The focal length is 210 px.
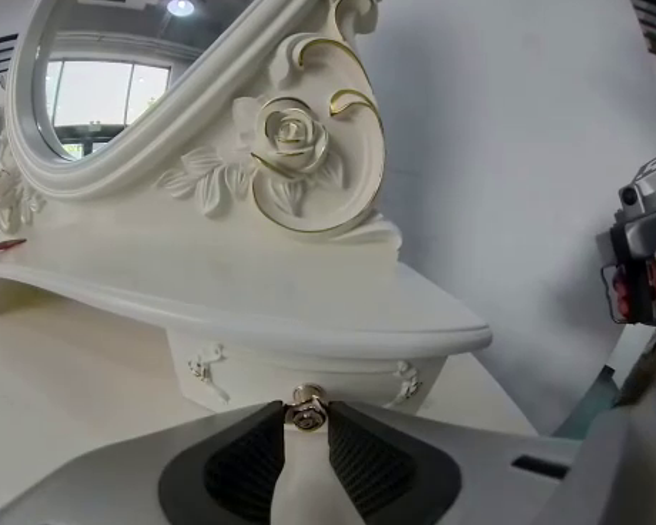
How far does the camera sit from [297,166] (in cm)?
17.1

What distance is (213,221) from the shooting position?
0.19 meters

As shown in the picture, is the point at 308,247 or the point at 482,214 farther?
the point at 482,214

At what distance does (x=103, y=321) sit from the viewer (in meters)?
0.16

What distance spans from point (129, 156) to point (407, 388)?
299 millimetres

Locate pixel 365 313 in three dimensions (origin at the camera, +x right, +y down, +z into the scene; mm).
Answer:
(18, 23, 97)

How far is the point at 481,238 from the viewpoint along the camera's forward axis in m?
0.36

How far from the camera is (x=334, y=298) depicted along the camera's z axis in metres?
0.12

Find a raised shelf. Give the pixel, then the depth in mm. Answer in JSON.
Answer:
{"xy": [271, 301], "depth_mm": 95}

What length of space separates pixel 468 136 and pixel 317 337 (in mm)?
473

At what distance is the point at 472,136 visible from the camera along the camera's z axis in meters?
0.35

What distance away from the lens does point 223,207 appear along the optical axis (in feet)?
0.61

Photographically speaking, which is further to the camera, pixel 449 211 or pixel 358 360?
pixel 449 211

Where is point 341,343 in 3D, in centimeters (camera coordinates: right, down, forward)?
(0.6, 3.0, 7.7)

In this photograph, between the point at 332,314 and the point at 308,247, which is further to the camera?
the point at 308,247

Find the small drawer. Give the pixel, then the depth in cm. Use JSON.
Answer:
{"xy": [257, 367], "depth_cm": 9.7}

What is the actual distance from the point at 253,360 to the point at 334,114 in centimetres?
20.1

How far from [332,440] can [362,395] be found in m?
0.03

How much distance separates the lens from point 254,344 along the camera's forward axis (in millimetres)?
73
